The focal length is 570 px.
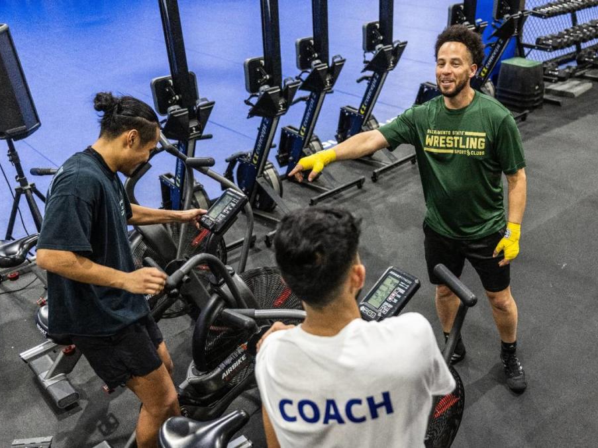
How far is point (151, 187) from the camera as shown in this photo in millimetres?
5457

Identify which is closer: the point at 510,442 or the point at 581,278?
the point at 510,442

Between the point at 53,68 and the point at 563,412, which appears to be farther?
the point at 53,68

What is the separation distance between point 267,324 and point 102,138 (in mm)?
1006

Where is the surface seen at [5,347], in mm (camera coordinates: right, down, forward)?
(-1840, 773, 3605)

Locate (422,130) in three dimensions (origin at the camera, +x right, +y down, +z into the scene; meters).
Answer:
(0.59, -0.45, 2.75)

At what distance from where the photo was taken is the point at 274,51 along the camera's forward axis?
4474mm

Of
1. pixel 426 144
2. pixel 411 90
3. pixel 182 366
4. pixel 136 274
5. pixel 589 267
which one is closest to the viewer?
pixel 136 274

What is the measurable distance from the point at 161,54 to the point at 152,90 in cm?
547

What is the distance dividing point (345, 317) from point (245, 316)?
81cm

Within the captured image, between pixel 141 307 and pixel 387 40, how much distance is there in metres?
3.95

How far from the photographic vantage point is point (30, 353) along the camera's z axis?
10.9 ft

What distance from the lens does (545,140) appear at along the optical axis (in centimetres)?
613

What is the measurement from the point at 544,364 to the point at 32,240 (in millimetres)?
3122

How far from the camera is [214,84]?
785cm

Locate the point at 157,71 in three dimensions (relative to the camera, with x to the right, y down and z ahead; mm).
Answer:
(-2066, -2231, 8370)

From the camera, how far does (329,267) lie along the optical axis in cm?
126

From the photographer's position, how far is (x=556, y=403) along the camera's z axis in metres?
2.99

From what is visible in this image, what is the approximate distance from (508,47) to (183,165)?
528 centimetres

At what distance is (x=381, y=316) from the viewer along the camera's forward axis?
2159 mm

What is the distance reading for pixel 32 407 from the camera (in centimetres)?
316

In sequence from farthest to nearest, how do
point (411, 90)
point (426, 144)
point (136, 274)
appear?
point (411, 90) → point (426, 144) → point (136, 274)

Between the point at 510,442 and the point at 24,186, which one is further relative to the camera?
the point at 24,186
